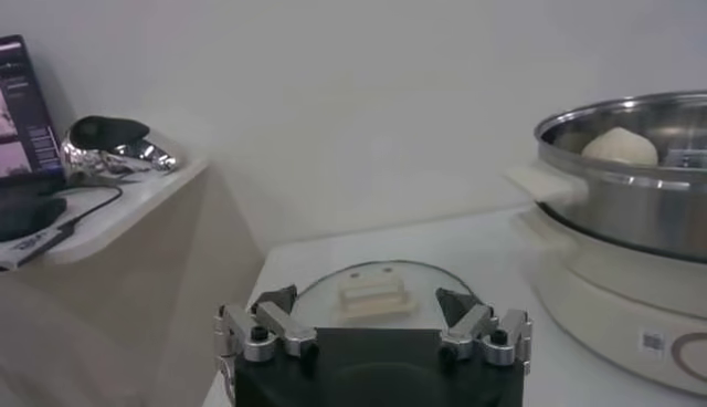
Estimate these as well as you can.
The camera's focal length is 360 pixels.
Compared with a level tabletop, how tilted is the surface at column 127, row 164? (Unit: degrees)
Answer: about 81°
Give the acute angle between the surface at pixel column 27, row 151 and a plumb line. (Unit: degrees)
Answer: about 10°
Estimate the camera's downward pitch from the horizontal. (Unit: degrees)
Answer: about 24°
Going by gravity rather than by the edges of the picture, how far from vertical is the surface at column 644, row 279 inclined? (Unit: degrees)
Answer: about 4°
